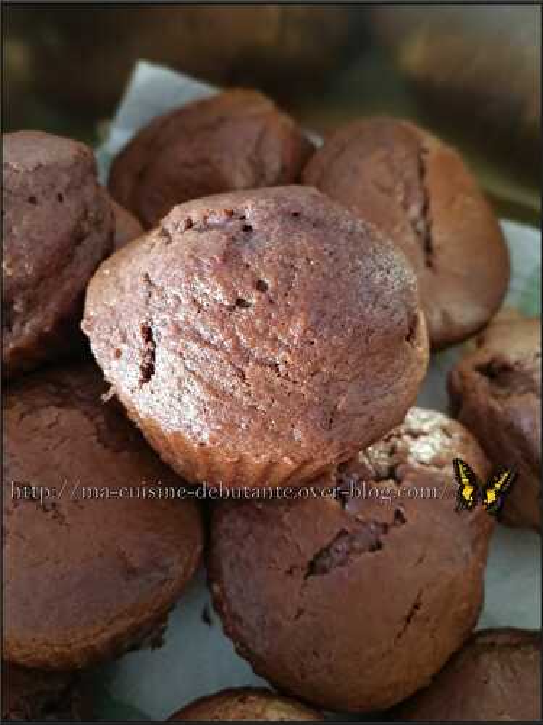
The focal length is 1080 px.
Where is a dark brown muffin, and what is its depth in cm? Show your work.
Location: (258, 337)
Edges: (84, 328), (426, 342)
Size in the image = sqrt((426 - 84)^2 + (342 - 328)^2) = 342 px
Real size ≈ 7.3 cm
Depth = focal length * real size / size in the image = 1080 * 7.3 / 342 = 23.1 cm
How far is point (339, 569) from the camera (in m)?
0.258
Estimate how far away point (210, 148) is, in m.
0.317
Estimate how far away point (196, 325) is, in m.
0.228
